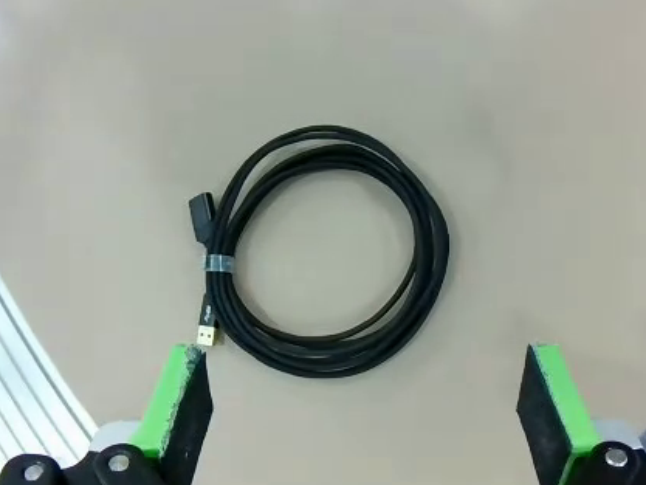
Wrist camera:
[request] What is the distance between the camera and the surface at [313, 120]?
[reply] 37.6 centimetres.
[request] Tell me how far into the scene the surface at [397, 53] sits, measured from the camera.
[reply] 37.2 centimetres.
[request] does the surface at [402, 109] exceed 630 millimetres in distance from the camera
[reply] No.
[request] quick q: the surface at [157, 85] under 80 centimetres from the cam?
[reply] Yes.
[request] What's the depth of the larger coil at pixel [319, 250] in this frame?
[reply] 36.1 centimetres.
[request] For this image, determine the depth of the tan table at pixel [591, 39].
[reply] 34.8 centimetres.
